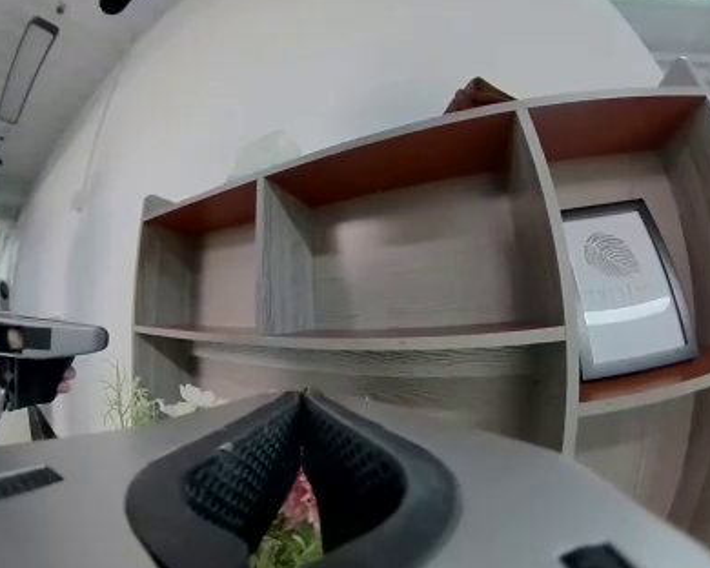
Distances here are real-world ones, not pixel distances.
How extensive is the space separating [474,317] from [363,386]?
7.20 inches

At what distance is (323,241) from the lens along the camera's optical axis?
0.45m

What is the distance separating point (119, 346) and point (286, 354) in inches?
23.18

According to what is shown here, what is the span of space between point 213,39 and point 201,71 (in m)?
0.14

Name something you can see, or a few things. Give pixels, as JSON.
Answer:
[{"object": "flowers", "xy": [288, 523]}]

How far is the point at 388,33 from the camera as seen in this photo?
1.363 ft

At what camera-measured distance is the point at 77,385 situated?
2.365 ft

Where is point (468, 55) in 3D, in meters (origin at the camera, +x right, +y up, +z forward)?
(0.214, 0.377, 0.374)

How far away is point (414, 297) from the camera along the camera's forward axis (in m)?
0.40

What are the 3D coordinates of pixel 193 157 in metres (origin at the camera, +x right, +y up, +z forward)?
(-0.386, 0.307, 0.548)

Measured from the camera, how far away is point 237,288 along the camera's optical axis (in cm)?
50.0

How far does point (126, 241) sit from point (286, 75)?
2.119ft

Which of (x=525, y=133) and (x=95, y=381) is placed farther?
(x=95, y=381)

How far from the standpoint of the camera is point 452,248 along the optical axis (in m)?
0.39

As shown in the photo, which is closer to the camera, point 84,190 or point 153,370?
point 153,370

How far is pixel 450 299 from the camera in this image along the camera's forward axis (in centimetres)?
38.4

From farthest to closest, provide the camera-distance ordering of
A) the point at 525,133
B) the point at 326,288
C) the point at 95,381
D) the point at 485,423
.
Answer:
1. the point at 95,381
2. the point at 326,288
3. the point at 485,423
4. the point at 525,133

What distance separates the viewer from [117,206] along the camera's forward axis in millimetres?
662
